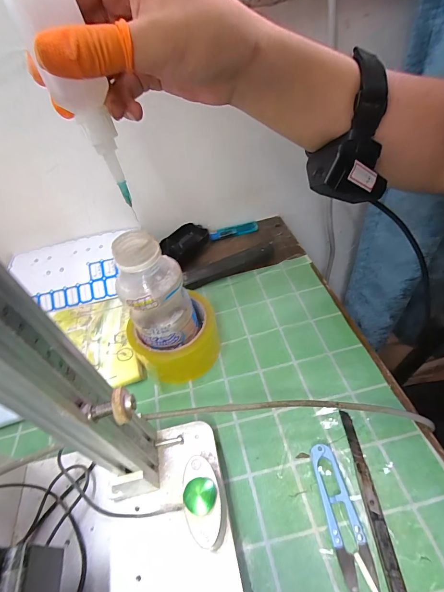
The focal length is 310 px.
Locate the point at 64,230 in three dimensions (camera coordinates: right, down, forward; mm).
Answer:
(-239, -98, 463)

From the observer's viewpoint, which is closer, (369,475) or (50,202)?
(369,475)

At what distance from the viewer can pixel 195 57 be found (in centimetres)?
18.9

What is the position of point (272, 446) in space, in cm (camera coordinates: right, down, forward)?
(4.6, 13.9, 27.5)

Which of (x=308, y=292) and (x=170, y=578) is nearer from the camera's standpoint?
(x=170, y=578)

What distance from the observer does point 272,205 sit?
509 mm

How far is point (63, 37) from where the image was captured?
0.16 metres

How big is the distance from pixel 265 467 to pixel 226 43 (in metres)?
0.31

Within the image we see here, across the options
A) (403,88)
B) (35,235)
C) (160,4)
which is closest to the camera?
(160,4)

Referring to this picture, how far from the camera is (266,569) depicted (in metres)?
0.22

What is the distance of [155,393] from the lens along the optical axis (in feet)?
1.07

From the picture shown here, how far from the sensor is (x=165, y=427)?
0.28 m

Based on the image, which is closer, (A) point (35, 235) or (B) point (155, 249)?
(B) point (155, 249)

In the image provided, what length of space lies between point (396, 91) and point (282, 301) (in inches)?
8.91

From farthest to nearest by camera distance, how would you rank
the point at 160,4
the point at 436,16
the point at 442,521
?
the point at 436,16
the point at 442,521
the point at 160,4

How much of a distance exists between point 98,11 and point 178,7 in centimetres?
6.0

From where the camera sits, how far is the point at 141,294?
0.874 feet

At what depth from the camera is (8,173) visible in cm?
40.1

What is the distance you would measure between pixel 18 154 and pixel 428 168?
0.46 meters

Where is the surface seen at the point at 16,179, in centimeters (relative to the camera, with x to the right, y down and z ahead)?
(-27.2, -15.2, 40.6)

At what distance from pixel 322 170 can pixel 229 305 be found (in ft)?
0.65

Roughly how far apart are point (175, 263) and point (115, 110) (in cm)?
12.8

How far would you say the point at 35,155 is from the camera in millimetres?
392
